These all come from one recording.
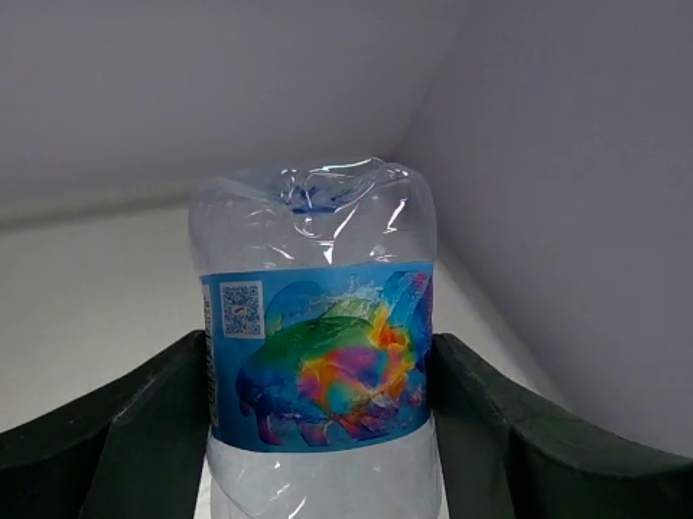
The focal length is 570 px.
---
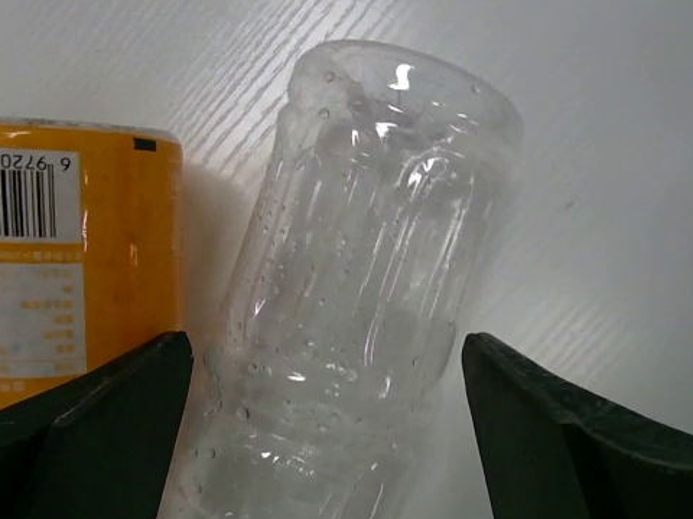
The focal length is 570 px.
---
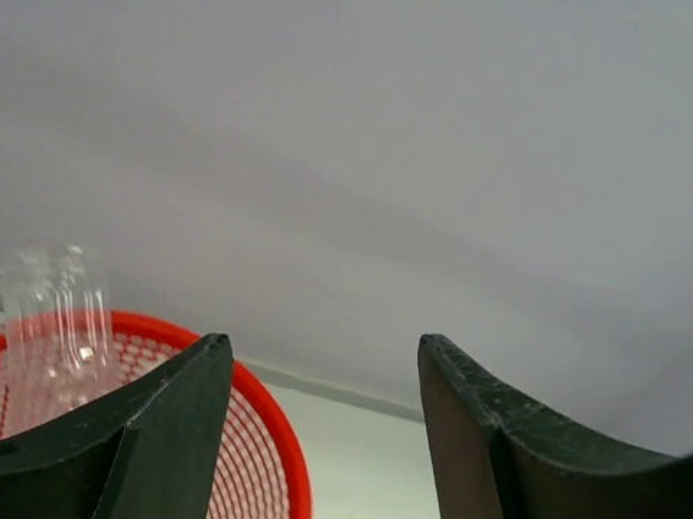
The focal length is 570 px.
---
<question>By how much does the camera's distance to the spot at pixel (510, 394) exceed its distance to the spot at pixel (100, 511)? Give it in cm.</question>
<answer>Around 2.9 centimeters, I think.</answer>
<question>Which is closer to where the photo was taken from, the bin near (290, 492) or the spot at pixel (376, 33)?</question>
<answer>The bin near (290, 492) is in front.</answer>
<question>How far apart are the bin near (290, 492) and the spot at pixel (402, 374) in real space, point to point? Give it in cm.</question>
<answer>That's roughly 47.9 centimeters.</answer>
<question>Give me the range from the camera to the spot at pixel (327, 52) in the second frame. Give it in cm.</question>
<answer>About 18.7 centimeters.</answer>
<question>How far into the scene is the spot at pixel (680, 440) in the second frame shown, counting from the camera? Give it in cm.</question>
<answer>I'd estimate 7.7 centimeters.</answer>
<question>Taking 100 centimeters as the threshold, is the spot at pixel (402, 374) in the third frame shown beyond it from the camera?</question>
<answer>No</answer>
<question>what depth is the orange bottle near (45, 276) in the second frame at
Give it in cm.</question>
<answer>The orange bottle near (45, 276) in the second frame sits about 12.2 centimeters away.</answer>
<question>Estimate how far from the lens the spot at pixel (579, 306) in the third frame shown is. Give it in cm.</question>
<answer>82.8 centimeters or so.</answer>
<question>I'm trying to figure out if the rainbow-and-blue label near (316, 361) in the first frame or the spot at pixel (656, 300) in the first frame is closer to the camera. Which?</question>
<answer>The rainbow-and-blue label near (316, 361) in the first frame, it seems.</answer>
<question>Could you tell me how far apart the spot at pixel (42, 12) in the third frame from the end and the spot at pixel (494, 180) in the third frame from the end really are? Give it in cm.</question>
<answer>Around 52.7 centimeters.</answer>
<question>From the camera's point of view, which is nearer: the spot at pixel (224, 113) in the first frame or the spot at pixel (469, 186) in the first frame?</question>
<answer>It's the spot at pixel (224, 113) in the first frame.</answer>
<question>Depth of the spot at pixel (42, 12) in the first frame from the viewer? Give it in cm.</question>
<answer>46.1 centimeters from the camera.</answer>
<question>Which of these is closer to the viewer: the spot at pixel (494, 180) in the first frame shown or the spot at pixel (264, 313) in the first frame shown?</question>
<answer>Going with the spot at pixel (264, 313) in the first frame shown.</answer>
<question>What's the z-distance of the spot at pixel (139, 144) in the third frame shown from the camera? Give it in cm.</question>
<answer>The camera is 58.4 centimeters from the spot at pixel (139, 144) in the third frame shown.</answer>
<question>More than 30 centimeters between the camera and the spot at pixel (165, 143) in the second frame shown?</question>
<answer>No</answer>
